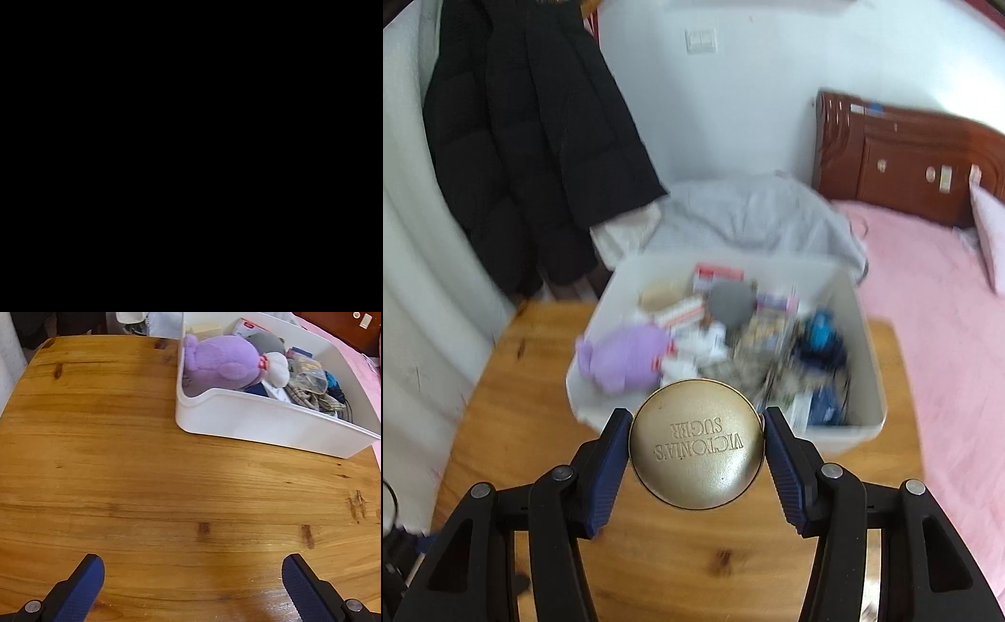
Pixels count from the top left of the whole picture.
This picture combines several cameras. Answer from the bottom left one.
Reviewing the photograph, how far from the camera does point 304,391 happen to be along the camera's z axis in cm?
29.0

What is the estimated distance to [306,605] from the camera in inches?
3.12

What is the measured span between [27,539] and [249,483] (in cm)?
25.7

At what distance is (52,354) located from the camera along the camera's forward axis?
31.1 centimetres

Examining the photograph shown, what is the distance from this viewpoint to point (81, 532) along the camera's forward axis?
0.21 metres

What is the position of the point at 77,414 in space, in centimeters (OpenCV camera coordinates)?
(-14.4, -7.1, 26.9)

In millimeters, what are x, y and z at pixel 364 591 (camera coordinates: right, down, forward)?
(252, 170, 227)

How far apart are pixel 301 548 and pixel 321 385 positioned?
0.22m

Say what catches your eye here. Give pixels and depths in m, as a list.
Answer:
- white plastic bin (266,423): 0.257 m
- wooden bench (152,485): 0.245 m
- purple plush toy (221,359): 0.227 m

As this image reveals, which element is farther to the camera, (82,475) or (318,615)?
(82,475)

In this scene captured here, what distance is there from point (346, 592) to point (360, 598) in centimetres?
3.7

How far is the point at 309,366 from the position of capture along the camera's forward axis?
0.28 meters

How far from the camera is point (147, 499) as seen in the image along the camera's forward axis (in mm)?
237

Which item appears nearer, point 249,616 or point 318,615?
point 318,615

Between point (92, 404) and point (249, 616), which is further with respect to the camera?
point (92, 404)

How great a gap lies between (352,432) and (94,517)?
326 millimetres

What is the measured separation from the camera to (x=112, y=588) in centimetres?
18.8

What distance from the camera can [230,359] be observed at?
227 millimetres
